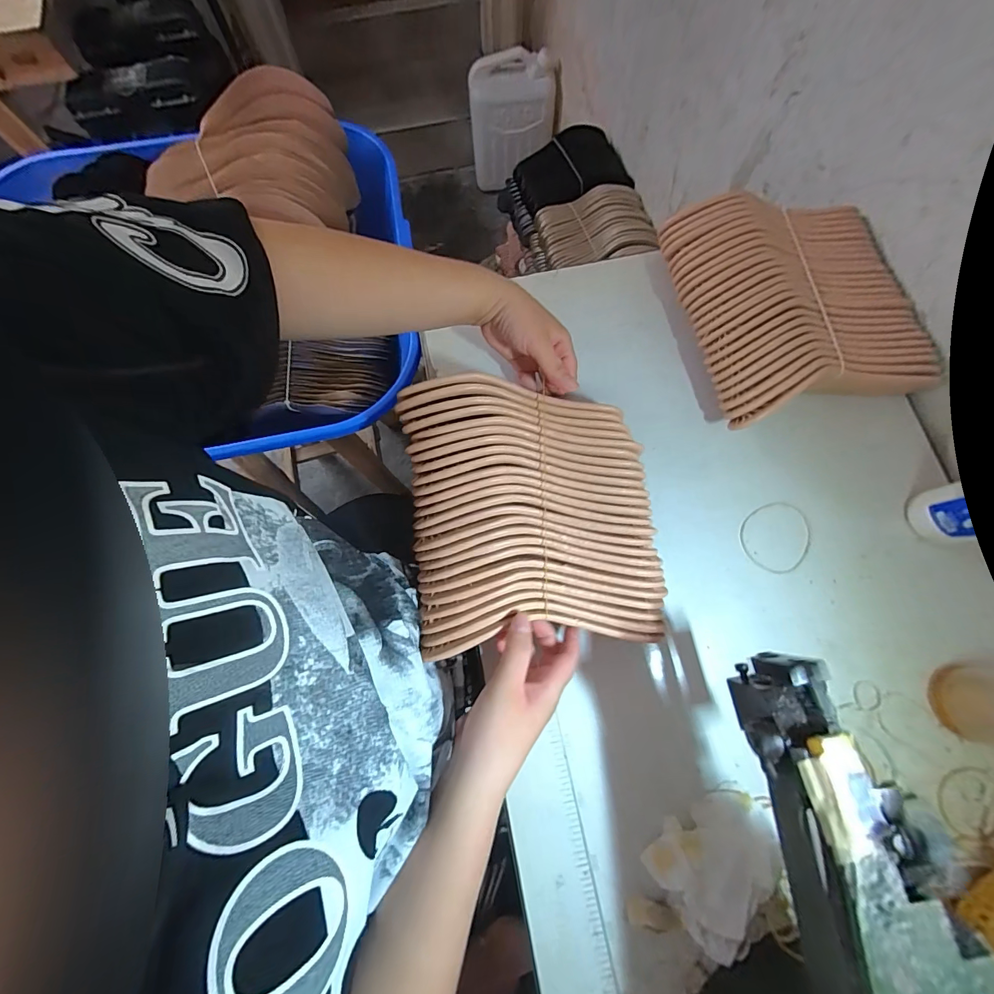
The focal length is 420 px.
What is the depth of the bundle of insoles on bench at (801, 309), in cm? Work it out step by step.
Edge pixels: (662, 228), (941, 377)
True size ≈ 34.4 cm
Size in the image = √((941 − 662)² + (377 − 228)²) = 316 px
Depth = focal length × true size / size in the image = 420 × 34.4 / 316 = 45.7 cm
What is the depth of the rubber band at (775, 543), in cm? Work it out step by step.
Edge pixels: (738, 537), (812, 537)
True size ≈ 7.7 cm
Size in the image = 812 − 738 = 74 px
Depth = focal length × true size / size in the image = 420 × 7.7 / 74 = 43.7 cm
